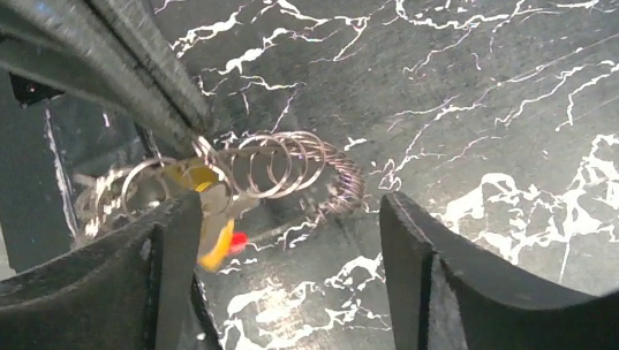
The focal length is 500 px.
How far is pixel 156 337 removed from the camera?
0.10 metres

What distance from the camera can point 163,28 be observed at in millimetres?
379

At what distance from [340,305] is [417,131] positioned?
0.410 ft

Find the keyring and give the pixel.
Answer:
(286, 162)

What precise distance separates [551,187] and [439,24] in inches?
5.26

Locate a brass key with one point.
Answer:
(214, 243)

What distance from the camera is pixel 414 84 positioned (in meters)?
0.34

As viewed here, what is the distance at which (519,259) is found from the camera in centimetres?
31.3

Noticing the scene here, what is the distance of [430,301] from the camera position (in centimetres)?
8.8

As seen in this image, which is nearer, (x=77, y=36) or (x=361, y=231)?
(x=77, y=36)

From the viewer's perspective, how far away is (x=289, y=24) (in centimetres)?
36.4

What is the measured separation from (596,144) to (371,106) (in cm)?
14.7

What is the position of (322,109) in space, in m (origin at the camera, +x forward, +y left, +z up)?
(0.349, -0.009, 0.046)

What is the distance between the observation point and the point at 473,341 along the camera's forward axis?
0.07 metres

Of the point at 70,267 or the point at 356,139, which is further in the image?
the point at 356,139

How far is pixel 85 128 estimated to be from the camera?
1.226 ft

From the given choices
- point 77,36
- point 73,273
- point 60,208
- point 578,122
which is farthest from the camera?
point 60,208

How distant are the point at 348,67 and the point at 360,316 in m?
0.17

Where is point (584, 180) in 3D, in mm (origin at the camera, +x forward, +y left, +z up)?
(315, -175, -3)
